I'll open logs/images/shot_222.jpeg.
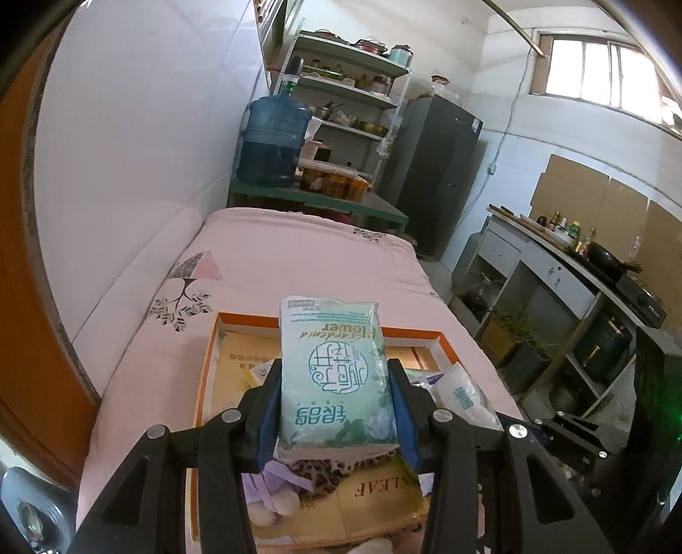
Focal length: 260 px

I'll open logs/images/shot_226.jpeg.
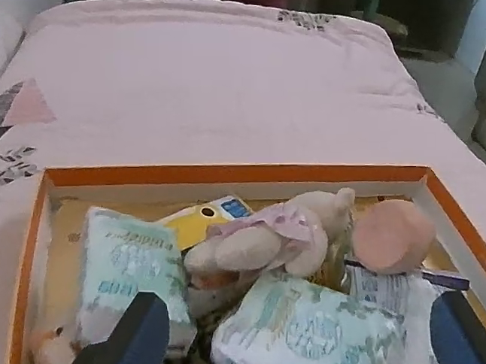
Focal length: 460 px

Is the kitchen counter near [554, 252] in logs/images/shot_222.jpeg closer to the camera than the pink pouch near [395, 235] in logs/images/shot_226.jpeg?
Nope.
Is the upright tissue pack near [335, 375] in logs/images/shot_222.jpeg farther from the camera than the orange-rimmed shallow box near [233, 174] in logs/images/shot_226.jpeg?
Nope.
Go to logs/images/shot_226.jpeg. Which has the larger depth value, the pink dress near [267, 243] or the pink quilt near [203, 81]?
pink quilt
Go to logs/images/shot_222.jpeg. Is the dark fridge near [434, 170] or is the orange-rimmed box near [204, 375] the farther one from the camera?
dark fridge
